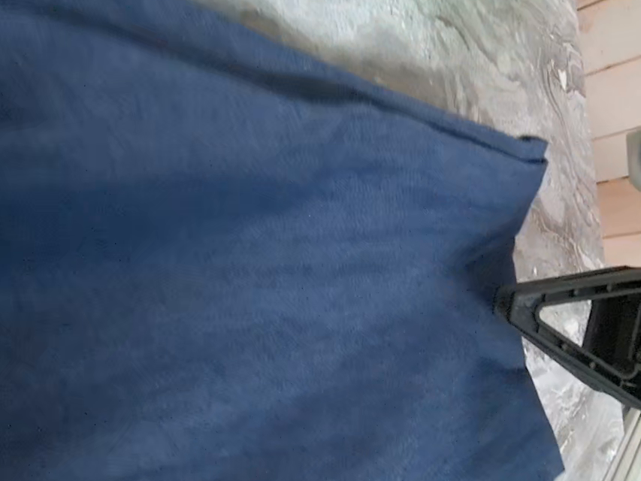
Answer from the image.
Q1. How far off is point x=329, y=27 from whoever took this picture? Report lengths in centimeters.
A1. Estimated at 25.2 cm.

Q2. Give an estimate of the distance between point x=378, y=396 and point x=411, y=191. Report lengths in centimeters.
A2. It comes to 8.3 cm.

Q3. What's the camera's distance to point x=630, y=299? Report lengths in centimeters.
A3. 22.6 cm.

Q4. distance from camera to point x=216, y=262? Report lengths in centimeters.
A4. 15.5 cm.

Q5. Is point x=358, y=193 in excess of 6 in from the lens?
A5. Yes.

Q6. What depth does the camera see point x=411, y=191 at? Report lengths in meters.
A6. Roughly 0.220 m.

